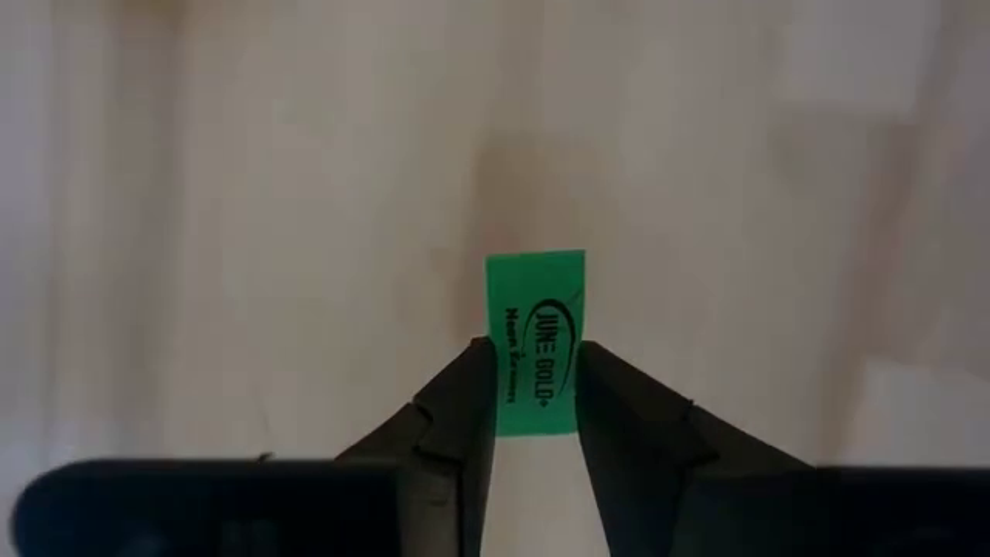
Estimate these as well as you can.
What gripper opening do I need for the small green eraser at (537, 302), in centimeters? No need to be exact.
Approximately 2 cm.

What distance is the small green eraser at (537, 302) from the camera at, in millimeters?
Approximately 103 mm.

